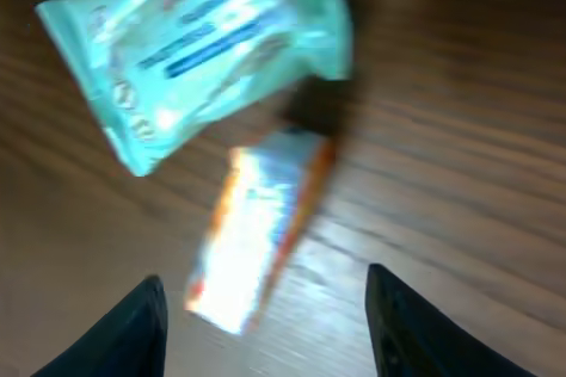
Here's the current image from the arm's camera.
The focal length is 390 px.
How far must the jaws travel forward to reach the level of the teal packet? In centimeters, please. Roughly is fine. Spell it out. seven centimetres
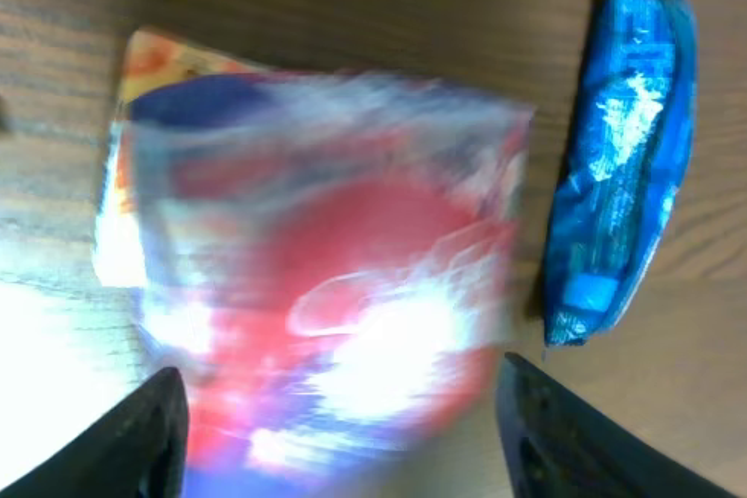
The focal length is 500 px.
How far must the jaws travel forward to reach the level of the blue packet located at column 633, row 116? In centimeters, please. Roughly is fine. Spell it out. sixteen centimetres
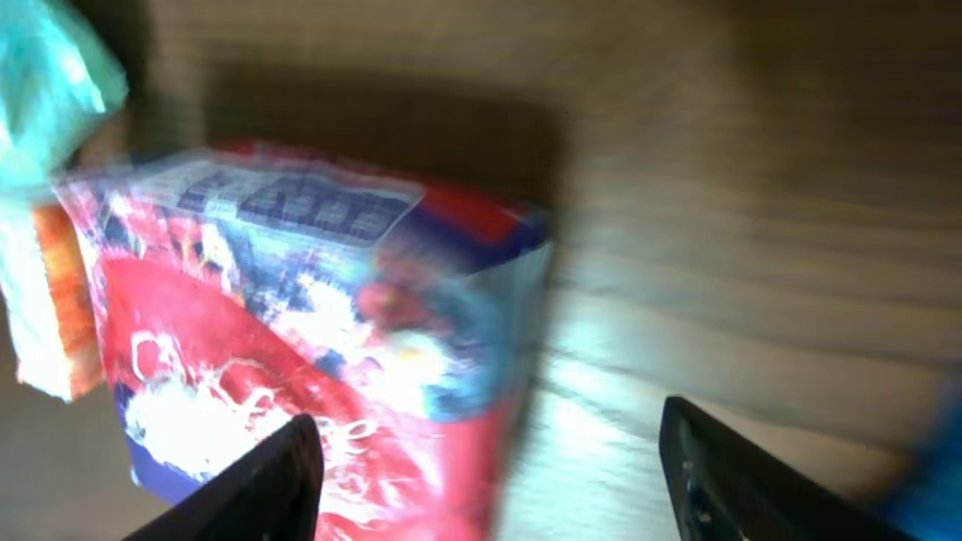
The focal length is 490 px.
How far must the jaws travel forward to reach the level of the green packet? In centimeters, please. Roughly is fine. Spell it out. nine centimetres
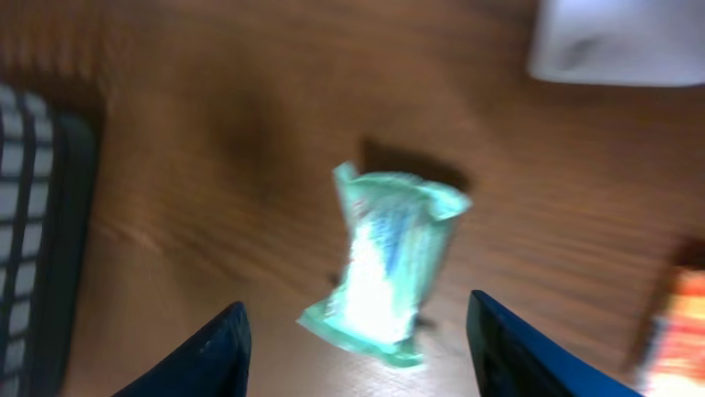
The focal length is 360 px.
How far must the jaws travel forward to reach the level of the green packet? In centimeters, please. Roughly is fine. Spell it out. eleven centimetres
